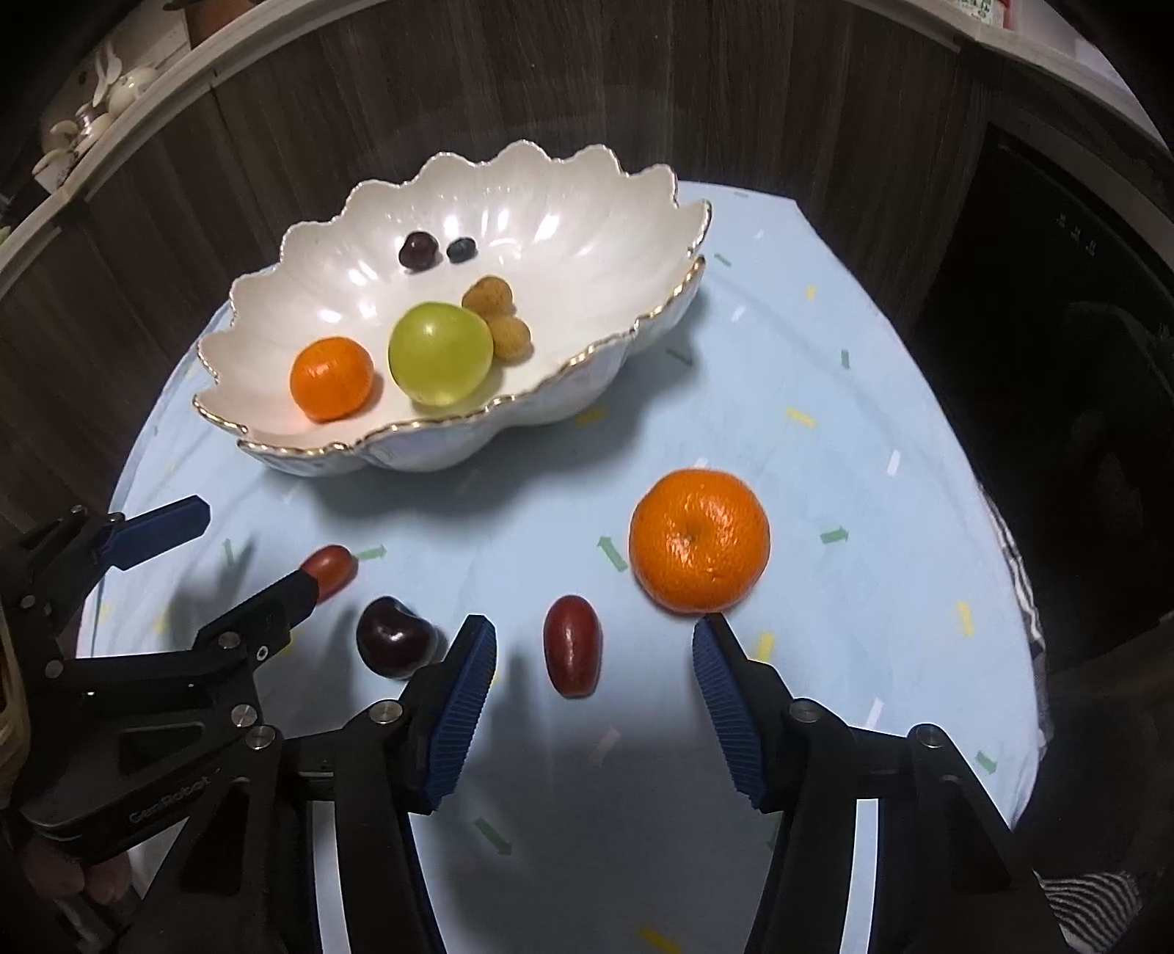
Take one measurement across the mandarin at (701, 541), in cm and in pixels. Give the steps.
Real size ≈ 4.5 cm
Edges: (629, 541), (769, 541)
Size in pixels = 769 - 629 = 140 px
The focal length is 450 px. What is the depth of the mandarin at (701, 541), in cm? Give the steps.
Depth = focal length * real size / size in pixels = 450 * 4.5 / 140 = 14.5 cm
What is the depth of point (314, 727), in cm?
13.8
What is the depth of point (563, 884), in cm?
11.0
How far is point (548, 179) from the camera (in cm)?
25.9
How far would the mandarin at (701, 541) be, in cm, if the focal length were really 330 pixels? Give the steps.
Depth = focal length * real size / size in pixels = 330 * 4.5 / 140 = 10.6 cm
